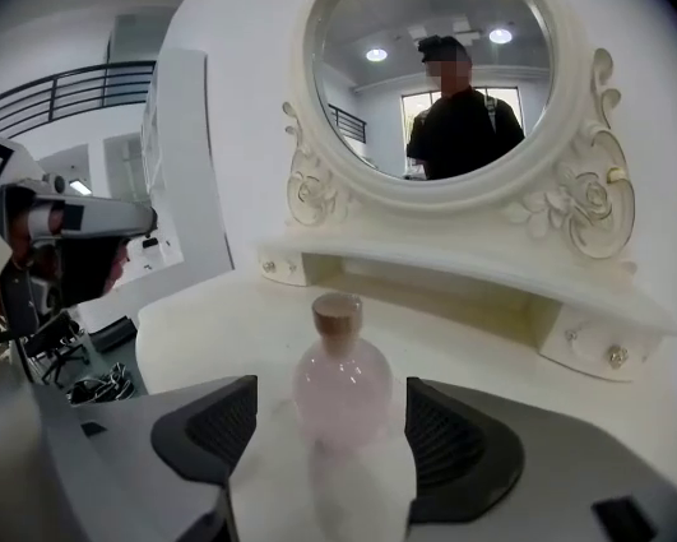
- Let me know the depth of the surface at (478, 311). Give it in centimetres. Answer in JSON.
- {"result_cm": 25.6}
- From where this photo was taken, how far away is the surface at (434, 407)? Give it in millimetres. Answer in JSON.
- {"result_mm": 61}
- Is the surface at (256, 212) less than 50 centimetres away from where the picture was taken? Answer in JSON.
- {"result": false}
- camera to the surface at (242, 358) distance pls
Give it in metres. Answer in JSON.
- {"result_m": 0.201}
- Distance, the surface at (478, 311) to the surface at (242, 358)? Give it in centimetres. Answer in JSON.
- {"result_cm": 33.6}
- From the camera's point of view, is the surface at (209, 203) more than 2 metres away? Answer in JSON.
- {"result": false}
